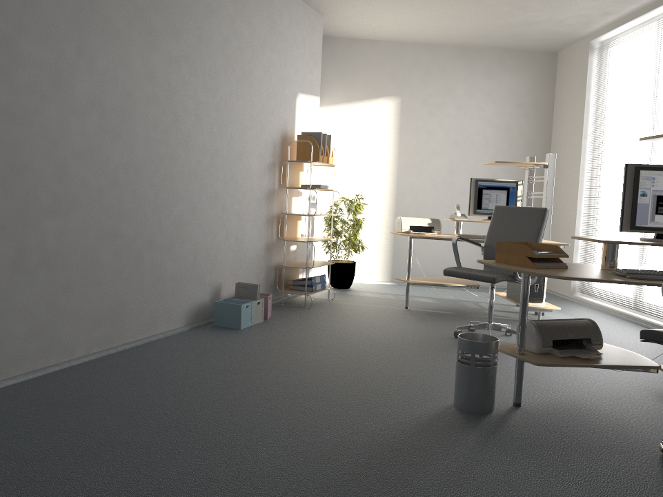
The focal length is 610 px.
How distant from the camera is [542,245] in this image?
339cm

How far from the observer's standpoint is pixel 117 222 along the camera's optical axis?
3871 millimetres

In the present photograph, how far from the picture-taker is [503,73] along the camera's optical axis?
7.61m

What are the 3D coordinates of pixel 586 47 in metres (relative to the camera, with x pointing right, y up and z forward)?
(2.89, 2.28, 6.94)

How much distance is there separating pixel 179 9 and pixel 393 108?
372cm

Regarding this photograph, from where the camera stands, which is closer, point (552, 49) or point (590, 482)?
point (590, 482)

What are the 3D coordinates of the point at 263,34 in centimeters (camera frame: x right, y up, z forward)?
(-61, 190, 541)

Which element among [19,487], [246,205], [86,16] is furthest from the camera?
[246,205]

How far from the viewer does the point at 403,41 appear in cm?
747

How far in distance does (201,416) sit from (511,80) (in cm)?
626

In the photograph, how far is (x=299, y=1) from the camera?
6.01 metres

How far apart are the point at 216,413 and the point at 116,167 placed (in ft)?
5.83

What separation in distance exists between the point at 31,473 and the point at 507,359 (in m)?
3.03

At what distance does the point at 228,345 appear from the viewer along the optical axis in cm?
423

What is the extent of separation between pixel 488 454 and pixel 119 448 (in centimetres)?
152

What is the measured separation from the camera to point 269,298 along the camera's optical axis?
521 centimetres

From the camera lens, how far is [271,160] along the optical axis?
18.8 ft

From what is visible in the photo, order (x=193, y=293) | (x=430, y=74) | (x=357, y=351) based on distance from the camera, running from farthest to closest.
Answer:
1. (x=430, y=74)
2. (x=193, y=293)
3. (x=357, y=351)

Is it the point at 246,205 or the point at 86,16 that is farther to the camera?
the point at 246,205

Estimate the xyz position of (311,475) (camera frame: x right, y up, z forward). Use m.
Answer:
(-0.08, -0.86, 2.31)

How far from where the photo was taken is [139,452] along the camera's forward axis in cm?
244

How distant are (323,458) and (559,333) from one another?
1511 millimetres

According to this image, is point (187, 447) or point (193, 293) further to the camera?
point (193, 293)
